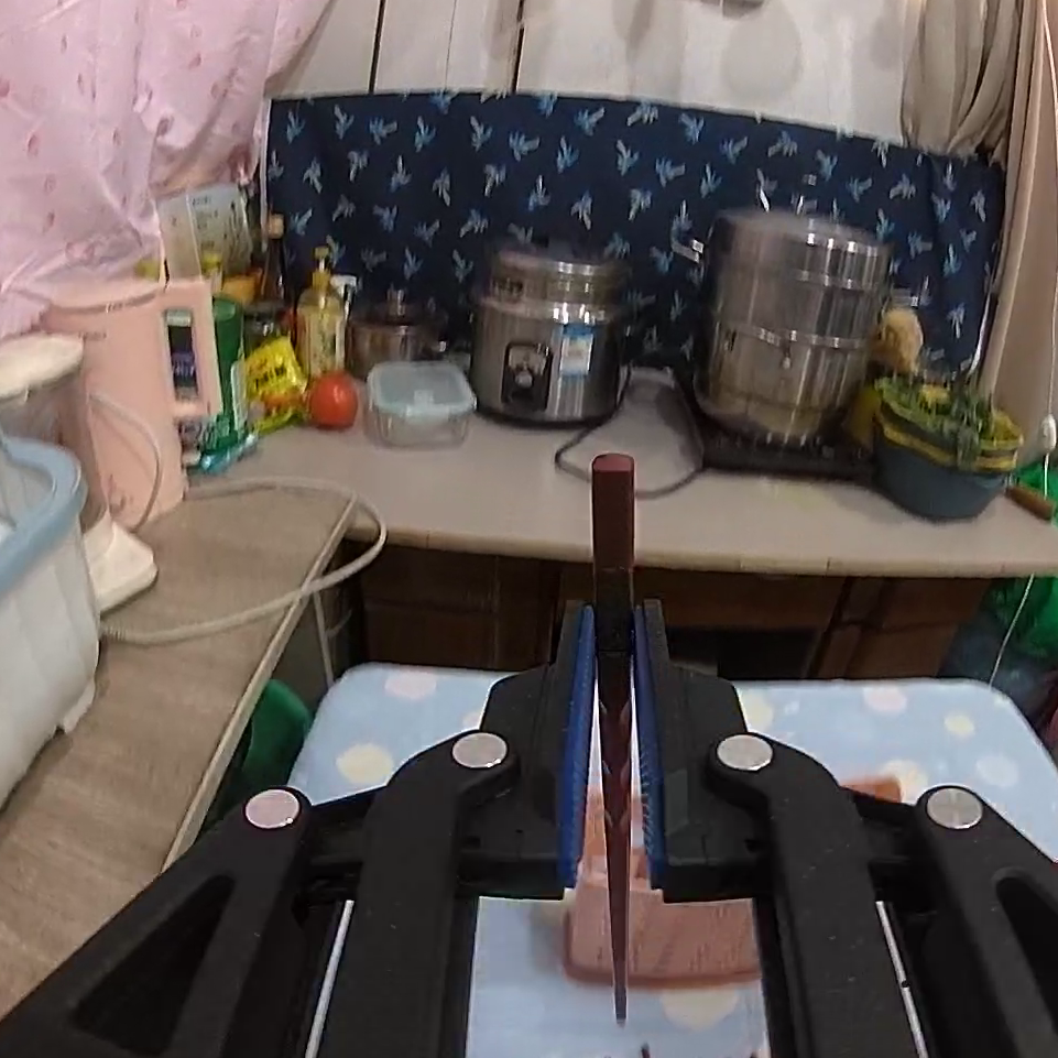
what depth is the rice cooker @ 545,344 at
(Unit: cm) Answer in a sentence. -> Measured from the camera, the rice cooker @ 545,344 is 97.3 centimetres away.
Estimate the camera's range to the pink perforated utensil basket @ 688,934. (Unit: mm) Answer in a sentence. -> The distance between the lens and the pink perforated utensil basket @ 688,934 is 297 millimetres.
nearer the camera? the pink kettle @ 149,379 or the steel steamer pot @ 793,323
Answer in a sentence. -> Between the pink kettle @ 149,379 and the steel steamer pot @ 793,323, the one closer to the camera is the pink kettle.
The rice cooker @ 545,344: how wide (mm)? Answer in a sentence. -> The true width of the rice cooker @ 545,344 is 222 millimetres.
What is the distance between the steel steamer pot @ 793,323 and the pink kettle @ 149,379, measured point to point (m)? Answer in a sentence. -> The estimated distance from the pink kettle @ 149,379 to the steel steamer pot @ 793,323 is 0.802 metres.
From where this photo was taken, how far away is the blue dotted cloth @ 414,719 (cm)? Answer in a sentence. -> The blue dotted cloth @ 414,719 appears at a camera distance of 53.1 centimetres.
